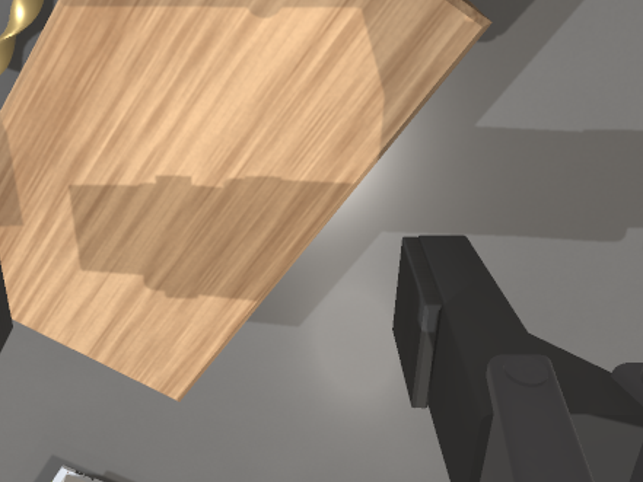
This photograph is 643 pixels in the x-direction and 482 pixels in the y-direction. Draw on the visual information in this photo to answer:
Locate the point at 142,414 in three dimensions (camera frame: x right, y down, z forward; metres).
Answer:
(-0.048, 0.047, 0.194)

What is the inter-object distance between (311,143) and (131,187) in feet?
0.106

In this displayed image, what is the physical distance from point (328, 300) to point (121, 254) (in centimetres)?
6.1

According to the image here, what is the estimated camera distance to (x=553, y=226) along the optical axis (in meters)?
0.171

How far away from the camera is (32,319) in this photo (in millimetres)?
138

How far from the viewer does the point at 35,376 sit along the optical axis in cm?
18.5

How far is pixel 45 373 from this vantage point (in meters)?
0.185

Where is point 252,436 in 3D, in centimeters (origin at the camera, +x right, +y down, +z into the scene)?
(-1.9, 5.3, 20.0)

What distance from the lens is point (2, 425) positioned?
0.194 meters

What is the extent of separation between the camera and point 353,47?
114 millimetres

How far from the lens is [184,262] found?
133 millimetres

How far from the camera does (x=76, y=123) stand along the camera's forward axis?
0.386ft

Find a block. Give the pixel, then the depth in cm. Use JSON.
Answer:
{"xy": [201, 108], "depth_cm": 11.8}
